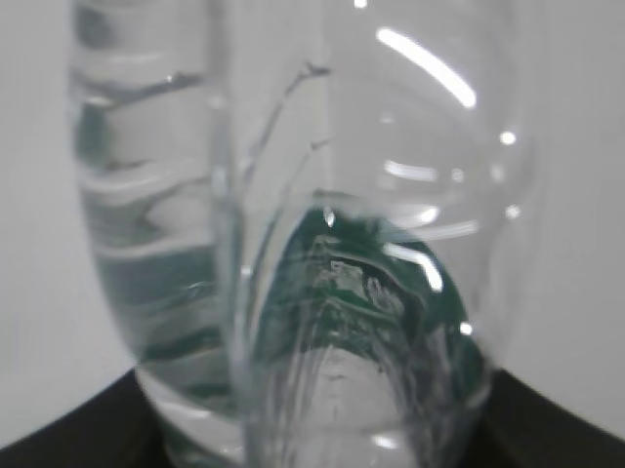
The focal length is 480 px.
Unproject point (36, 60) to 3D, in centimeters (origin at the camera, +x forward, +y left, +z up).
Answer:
(25.7, 14.8, 8.3)

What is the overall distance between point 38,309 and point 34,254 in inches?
1.20

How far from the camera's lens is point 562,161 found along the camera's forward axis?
287 mm

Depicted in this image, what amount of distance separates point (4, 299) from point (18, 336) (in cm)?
2.3

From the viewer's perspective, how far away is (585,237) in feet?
0.933

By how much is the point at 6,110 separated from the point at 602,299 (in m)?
0.336

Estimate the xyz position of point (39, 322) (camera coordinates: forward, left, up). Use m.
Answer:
(0.266, 0.152, -0.058)

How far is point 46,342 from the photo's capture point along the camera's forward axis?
0.893 ft

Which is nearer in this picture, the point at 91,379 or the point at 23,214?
the point at 23,214

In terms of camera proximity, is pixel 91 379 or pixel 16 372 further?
pixel 91 379

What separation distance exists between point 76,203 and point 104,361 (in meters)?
0.113

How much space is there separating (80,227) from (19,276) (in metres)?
0.053

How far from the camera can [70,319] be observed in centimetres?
29.3

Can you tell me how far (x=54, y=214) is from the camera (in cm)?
27.5

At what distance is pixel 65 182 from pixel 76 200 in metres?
0.013

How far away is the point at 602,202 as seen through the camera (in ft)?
0.937

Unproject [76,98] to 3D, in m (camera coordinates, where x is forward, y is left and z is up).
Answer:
(0.269, 0.133, 0.065)

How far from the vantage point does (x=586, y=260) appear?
0.928 feet

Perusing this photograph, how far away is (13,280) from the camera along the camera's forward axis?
0.810 ft

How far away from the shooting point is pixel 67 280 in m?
0.288
